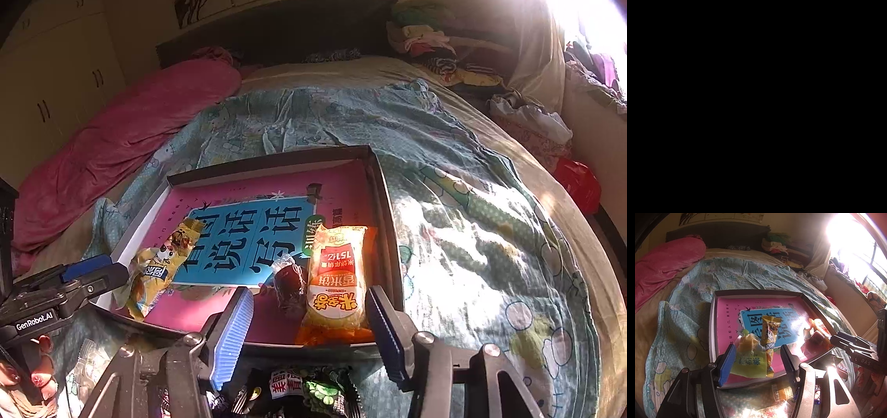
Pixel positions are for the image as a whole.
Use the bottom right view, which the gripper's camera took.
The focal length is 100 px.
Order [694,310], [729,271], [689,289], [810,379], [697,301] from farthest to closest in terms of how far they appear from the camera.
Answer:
1. [729,271]
2. [689,289]
3. [697,301]
4. [694,310]
5. [810,379]

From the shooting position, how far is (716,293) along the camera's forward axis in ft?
0.781

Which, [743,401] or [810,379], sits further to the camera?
[743,401]

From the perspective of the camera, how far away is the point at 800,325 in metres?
0.247

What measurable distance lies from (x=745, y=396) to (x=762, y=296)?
0.263m

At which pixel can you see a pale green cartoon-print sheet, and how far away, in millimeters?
(687,326), 154 millimeters

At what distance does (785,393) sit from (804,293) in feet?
1.485

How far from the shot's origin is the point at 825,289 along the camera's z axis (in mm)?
1183

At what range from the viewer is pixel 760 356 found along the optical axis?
13.9 centimetres

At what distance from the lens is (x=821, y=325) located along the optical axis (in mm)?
226

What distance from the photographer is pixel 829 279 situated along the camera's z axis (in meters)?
1.325

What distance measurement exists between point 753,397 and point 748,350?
7.6cm

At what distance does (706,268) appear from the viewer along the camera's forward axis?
1.338 feet

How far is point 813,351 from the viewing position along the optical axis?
0.637 ft

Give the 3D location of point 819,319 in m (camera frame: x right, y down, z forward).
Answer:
(0.174, -0.005, 0.243)

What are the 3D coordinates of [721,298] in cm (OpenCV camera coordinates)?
(-10.3, -6.1, 24.8)

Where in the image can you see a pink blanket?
(665, 265)

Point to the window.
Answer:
(868, 260)

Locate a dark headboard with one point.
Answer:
[716, 233]

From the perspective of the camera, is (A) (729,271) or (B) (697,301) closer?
(B) (697,301)

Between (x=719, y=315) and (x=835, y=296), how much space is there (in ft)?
5.993
